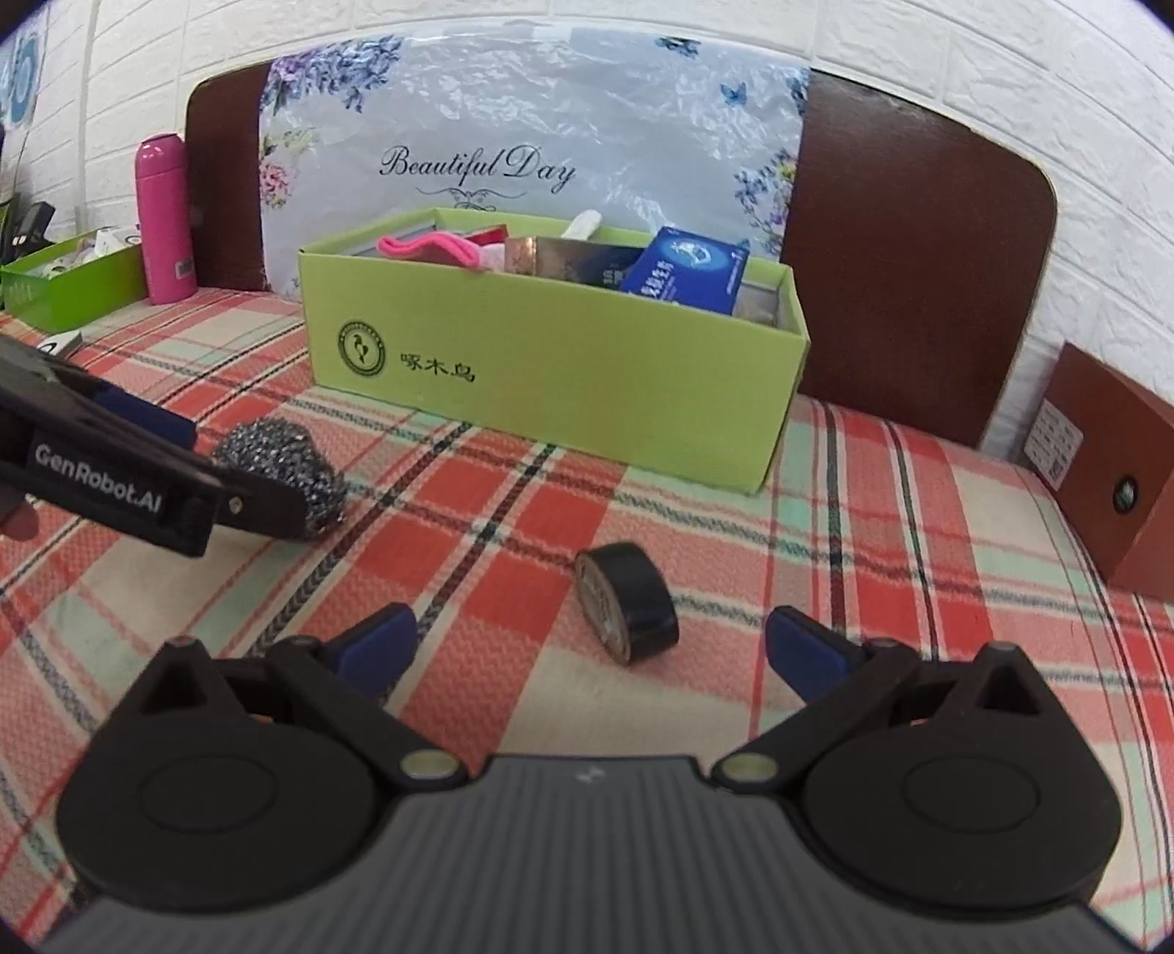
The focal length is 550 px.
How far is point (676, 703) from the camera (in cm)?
17.4
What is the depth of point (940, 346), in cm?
34.4
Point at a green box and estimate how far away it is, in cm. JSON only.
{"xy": [551, 382], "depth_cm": 26.8}
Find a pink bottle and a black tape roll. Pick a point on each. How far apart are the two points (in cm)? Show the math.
Pink bottle: pixel (166, 221), depth ≈ 41.5 cm
Black tape roll: pixel (628, 613), depth ≈ 17.5 cm
Difference across the image ≈ 57.5 cm
Depth difference = 41.5 - 17.5 = 24.0 cm
Distance = √(difference across the image² + depth difference²) = √(57.5² + 24.0²) = 62.3 cm
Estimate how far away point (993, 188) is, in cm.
27.2
